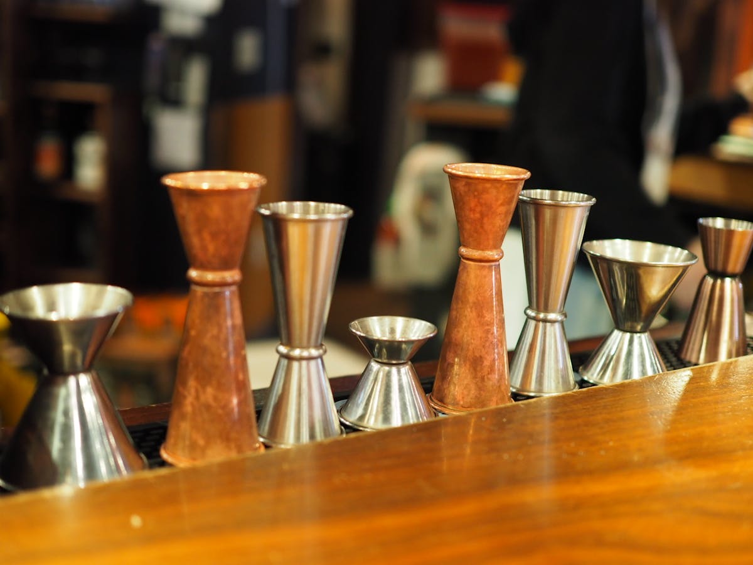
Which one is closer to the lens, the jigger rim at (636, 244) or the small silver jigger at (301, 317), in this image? That's the small silver jigger.
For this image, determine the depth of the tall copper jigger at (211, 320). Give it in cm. 53.0 cm or so.
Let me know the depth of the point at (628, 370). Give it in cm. 62.7 cm or so.
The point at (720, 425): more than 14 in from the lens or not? yes
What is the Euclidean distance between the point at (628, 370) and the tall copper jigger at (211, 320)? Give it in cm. I get 21.6 cm.
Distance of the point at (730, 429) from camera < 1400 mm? yes
